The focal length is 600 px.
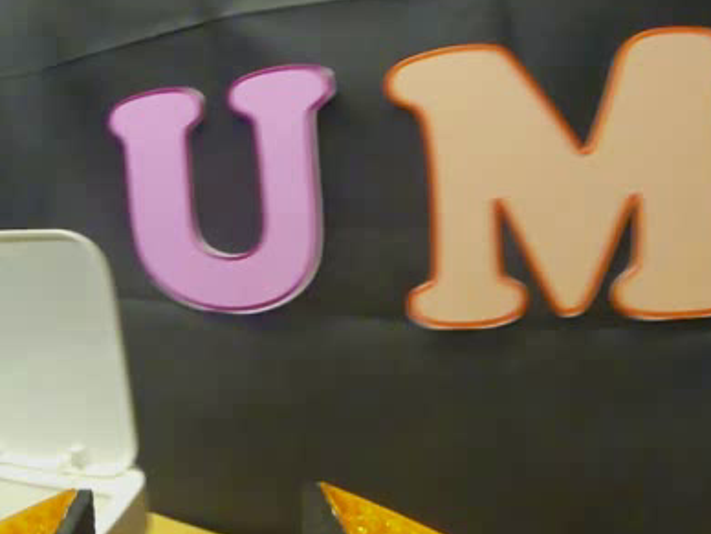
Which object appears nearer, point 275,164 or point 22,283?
point 22,283

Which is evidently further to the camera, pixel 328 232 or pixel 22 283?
pixel 328 232

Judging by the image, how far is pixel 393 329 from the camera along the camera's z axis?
62.2 cm

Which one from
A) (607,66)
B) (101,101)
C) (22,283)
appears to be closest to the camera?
(22,283)

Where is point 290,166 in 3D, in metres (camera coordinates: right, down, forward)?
(-0.067, -0.125, 0.649)

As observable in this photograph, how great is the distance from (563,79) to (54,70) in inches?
26.83

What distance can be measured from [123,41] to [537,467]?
0.774 m

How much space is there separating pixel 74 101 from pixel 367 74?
0.420m

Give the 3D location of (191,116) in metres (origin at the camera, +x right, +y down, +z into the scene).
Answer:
(-0.189, -0.208, 0.688)

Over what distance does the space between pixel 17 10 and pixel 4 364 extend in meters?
0.781

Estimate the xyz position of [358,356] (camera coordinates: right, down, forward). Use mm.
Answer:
(6, 105, 634)

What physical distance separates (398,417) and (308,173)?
30.8cm

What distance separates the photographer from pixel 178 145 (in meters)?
0.695

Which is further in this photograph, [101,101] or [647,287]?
[101,101]

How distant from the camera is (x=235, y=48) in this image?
66.6 cm

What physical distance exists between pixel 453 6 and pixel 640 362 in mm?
439

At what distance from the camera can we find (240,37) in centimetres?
66.4

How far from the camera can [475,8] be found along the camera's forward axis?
0.574 metres

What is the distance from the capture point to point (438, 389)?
0.609m

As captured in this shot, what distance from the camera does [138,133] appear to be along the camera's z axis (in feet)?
2.346

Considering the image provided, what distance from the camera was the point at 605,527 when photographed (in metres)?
0.555

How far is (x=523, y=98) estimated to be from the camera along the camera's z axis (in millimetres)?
567

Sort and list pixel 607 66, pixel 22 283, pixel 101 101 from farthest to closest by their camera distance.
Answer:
pixel 101 101 → pixel 607 66 → pixel 22 283
